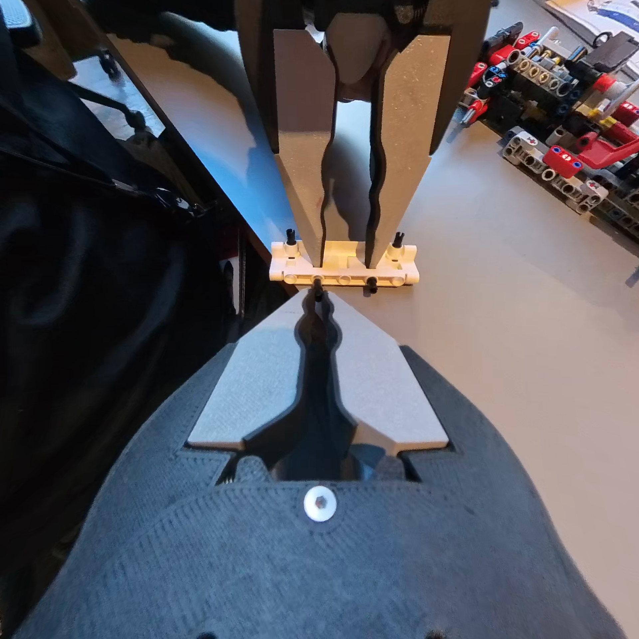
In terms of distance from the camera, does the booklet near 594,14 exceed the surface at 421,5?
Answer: Yes
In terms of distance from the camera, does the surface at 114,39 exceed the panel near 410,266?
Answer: Yes
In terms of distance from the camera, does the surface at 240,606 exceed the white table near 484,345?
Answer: No
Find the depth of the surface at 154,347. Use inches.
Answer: About 6.4 inches
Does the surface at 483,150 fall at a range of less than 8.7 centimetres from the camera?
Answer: No
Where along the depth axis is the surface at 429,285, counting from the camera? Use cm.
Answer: About 16.8 centimetres
